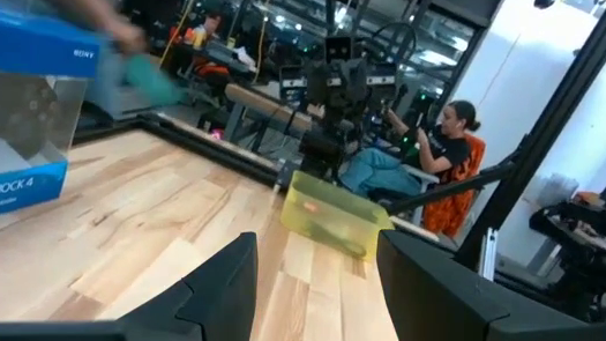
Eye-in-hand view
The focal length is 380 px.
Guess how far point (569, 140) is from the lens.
~3.72 metres
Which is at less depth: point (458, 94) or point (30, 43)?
point (30, 43)
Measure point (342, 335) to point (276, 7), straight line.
~4.48 metres
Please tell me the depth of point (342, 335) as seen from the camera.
~0.40 metres
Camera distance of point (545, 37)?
~3.86 metres
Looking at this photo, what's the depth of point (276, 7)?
~4.36 metres
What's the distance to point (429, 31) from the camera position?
~4.39 metres
